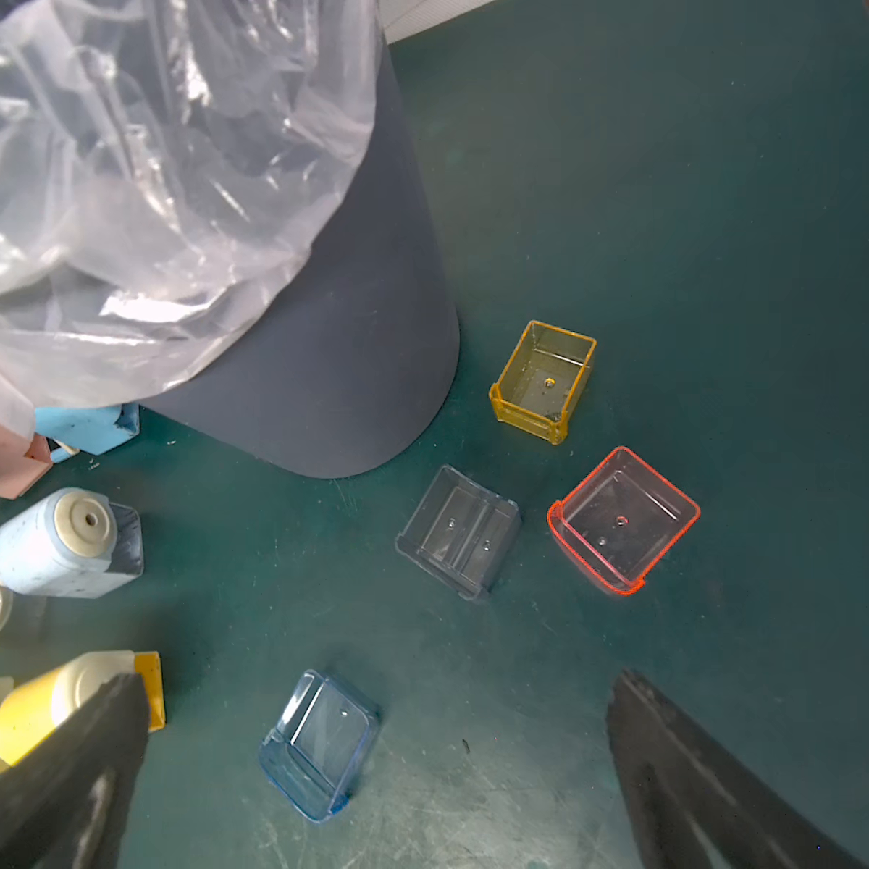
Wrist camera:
TCP lateral offset to the red tray at (623, 519) (cm):
right by 14.4
offset to the blue tray at (318, 741), gripper frame (cm):
left by 3.4; down by 21.3; forward by 12.6
depth to the red tray at (623, 519) (cm):
28.4
the yellow tray at (544, 379) horizontal side vs hand:
right
